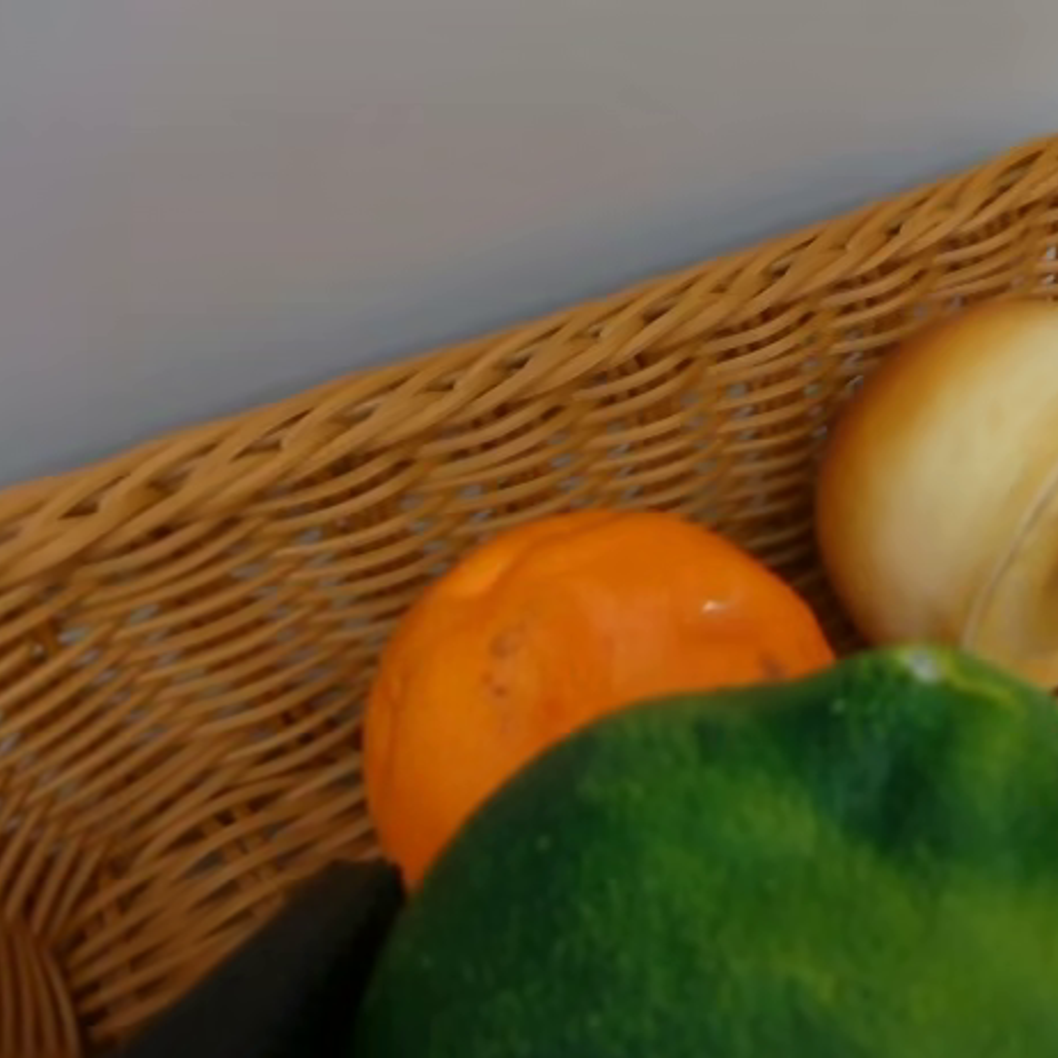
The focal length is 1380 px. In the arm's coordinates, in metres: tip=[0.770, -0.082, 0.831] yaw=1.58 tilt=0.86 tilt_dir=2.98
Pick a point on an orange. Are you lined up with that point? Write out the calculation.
Orange: pixel (569, 653)
Where the gripper would land, going straight down: (766, 897)
Gap right in the picture ≈ -0.014 m
Gap up in the picture ≈ 0.043 m
Picture right, in the arm's axes = (cos(yaw), sin(yaw)) = (cos(1.58), sin(1.58)) = (-0.009, 1.000)
Picture up, in the arm's axes = (-sin(yaw), cos(yaw)) = (-1.000, -0.009)
Move = gap right × picture right + gap up × picture up = -0.014 × (-0.009, 1.000) + 0.043 × (-1.000, -0.009) = (-0.043, -0.014) m
Goal = tip + move = (0.770, -0.082) + (-0.043, -0.014) = (0.727, -0.096) m
Length of the move = √((-0.043)² + (-0.014)²) = 0.045 m
Lined up (within 0.02 m)? 0.045 ≥ 0.02, so no
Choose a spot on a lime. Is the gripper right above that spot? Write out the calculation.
Lime: pixel (809, 919)
Where the gripper would land, going straight down: (766, 897)
Gap right in the picture ≈ -0.008 m, ignoring height (the point only appears right of the landing spot because of the viewpoint)
Gap up in the picture ≈ -0.010 m
Picture right, in the arm's axes = (cos(yaw), sin(yaw)) = (cos(1.58), sin(1.58)) = (-0.009, 1.000)
Picture up, in the arm's axes = (-sin(yaw), cos(yaw)) = (-1.000, -0.009)
Move = gap right × picture right + gap up × picture up = -0.008 × (-0.009, 1.000) + (-0.010) × (-1.000, -0.009) = (0.010, -0.008) m
Goal = tip + move = (0.770, -0.082) + (0.010, -0.008) = (0.780, -0.090) m
Length of the move = √(0.010² + (-0.008)²) = 0.013 m
Lined up (within 0.02 m)? 0.013 < 0.02, so yes
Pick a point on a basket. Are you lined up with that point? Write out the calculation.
Basket: pixel (193, 575)
Where the gripper would land, going straight down: (766, 897)
Gap right in the picture ≈ -0.066 m
Gap up in the picture ≈ 0.060 m
Picture right, in the arm's axes = (cos(yaw), sin(yaw)) = (cos(1.58), sin(1.58)) = (-0.009, 1.000)
Picture up, in the arm's axes = (-sin(yaw), cos(yaw)) = (-1.000, -0.009)
Move = gap right × picture right + gap up × picture up = -0.066 × (-0.009, 1.000) + 0.060 × (-1.000, -0.009) = (-0.059, -0.067) m
Goal = tip + move = (0.770, -0.082) + (-0.059, -0.067) = (0.711, -0.149) m
Length of the move = √((-0.059)² + (-0.067)²) = 0.089 m
Lined up (within 0.02 m)? 0.089 ≥ 0.02, so no
